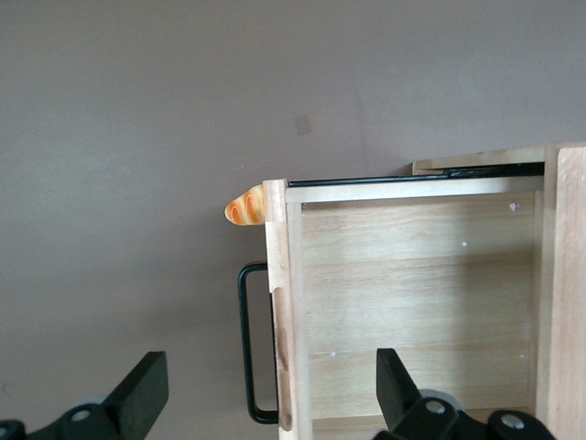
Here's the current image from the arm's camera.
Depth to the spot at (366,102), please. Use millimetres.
572 mm.
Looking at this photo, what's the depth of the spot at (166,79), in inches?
22.1 in.
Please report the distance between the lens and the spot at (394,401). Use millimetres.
118 mm.
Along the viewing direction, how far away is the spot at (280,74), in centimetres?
56.4 cm.
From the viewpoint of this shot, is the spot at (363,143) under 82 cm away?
Yep.
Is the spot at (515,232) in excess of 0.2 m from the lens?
Yep.
